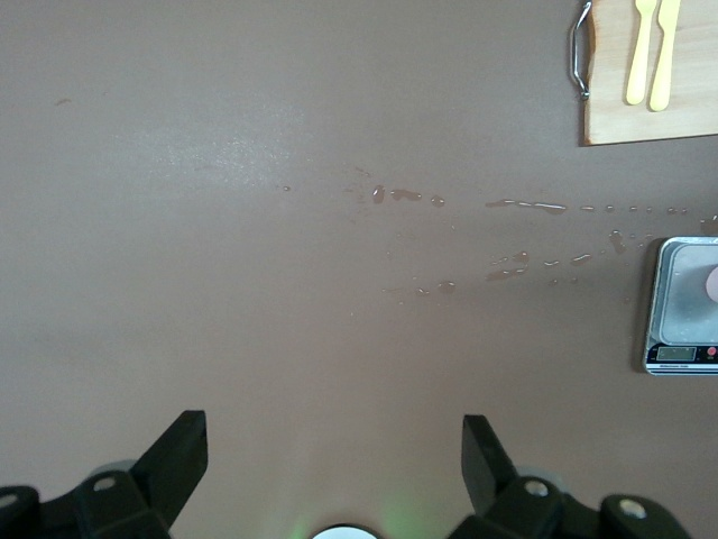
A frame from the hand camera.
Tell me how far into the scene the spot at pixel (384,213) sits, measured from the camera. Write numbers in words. six hundred six millimetres
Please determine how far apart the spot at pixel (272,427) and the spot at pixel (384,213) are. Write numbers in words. three hundred seventy-two millimetres
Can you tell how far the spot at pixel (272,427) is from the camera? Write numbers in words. six hundred seventy-seven millimetres
